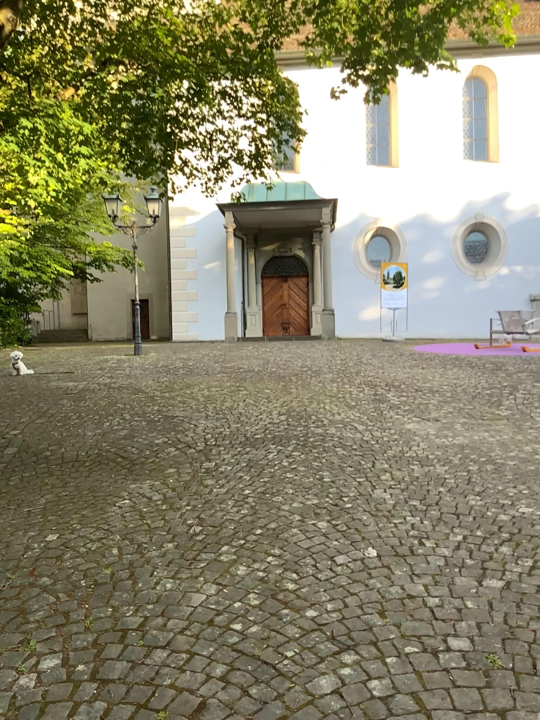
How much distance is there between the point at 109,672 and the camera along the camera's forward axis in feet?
6.78

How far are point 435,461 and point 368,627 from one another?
2.20 meters

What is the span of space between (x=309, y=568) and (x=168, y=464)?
7.60 ft

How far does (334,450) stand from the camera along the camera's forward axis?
15.7 ft

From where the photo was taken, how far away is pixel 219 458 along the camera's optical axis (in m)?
4.85

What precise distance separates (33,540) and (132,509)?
605 mm

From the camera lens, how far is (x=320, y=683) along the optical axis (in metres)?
1.92

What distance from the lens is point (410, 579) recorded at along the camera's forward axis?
2.57 meters

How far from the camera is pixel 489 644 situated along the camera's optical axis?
6.84 ft

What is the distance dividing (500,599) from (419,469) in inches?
68.1

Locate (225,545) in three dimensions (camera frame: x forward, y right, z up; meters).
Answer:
(3.04, -0.22, -0.98)

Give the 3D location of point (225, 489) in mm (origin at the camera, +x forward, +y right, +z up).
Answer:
(3998, -294, -919)

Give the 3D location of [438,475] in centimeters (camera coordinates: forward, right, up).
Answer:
(394, 112, -81)

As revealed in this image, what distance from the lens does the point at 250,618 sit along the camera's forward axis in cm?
232

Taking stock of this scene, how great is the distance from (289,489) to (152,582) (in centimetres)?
138

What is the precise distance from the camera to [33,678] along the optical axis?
207cm

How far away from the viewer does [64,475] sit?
4.78 meters
